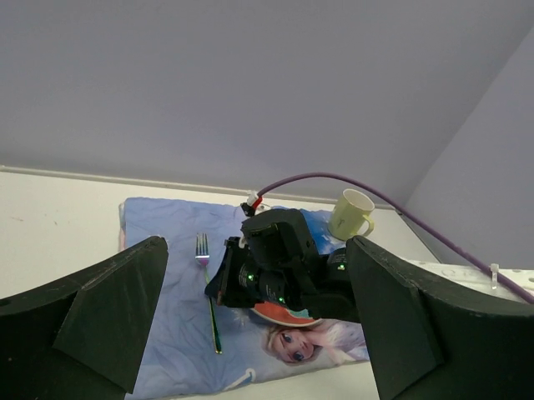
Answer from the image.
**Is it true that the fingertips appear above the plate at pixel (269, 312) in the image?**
Yes.

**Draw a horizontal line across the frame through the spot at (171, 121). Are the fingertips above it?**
No.

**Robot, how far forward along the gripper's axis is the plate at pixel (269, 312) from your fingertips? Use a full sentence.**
Measured along the approach axis, the fingertips are short of the plate at pixel (269, 312) by 0.123 meters.

